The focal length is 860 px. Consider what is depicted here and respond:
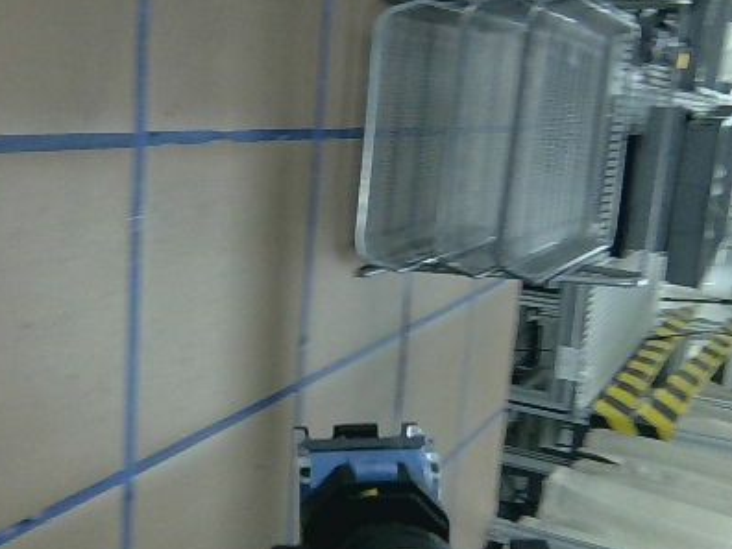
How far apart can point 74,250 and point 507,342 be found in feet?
3.33

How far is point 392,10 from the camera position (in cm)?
83.2

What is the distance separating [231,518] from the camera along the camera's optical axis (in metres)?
0.74

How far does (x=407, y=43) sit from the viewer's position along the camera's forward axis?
886mm

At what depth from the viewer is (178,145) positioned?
2.013 feet

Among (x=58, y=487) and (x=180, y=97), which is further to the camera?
(x=180, y=97)

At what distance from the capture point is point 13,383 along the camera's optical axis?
50.6 centimetres

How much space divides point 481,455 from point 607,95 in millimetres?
640

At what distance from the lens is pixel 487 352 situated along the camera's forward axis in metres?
1.35

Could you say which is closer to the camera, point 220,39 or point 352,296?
point 220,39

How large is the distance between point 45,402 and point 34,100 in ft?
0.61

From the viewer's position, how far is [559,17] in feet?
2.80

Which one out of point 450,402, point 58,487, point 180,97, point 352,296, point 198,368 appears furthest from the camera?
point 450,402

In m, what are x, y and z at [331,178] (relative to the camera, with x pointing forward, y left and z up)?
(0.823, 0.033, 0.092)

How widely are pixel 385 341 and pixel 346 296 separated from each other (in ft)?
0.41

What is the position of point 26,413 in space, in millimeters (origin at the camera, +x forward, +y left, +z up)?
(518, 208, -85)

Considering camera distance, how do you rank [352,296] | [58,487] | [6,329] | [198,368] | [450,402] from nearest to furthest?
1. [6,329]
2. [58,487]
3. [198,368]
4. [352,296]
5. [450,402]

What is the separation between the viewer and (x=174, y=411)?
25.64 inches

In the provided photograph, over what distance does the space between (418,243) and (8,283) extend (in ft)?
1.75

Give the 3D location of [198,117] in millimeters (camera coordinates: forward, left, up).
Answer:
(630, 123, 116)

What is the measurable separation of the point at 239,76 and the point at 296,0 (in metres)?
0.10

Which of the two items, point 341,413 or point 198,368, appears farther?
point 341,413

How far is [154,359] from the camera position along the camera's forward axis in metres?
0.62
